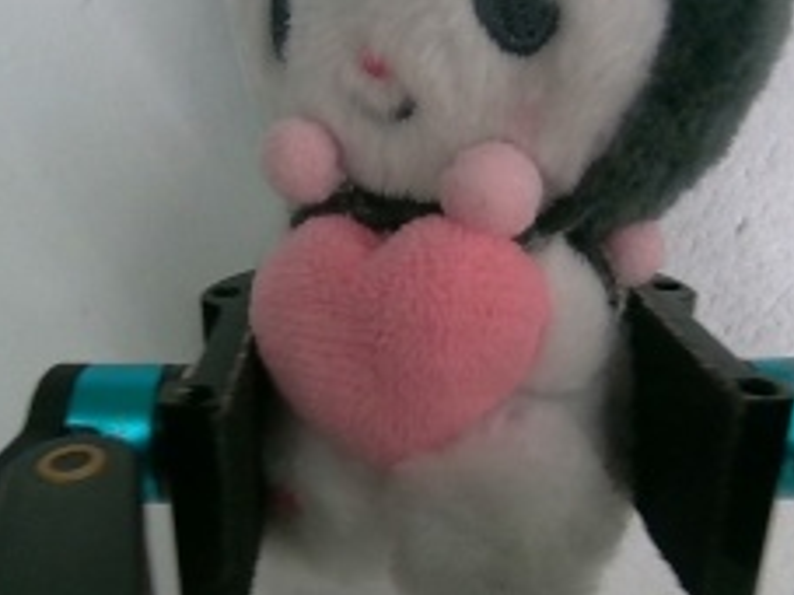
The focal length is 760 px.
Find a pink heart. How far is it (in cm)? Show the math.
Pixel: (400, 323)
Edge pixels: (400, 232), (400, 460)
Apparent size = 460 − 232 = 228 px
True size ≈ 2.3 cm
Depth = focal length × true size / apparent size = 760 × 2.3 / 228 = 7.7 cm
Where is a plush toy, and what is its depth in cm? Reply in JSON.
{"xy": [512, 33], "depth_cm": 7.3}
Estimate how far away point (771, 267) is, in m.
0.123
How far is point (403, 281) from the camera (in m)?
0.073
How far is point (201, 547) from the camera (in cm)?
7.3
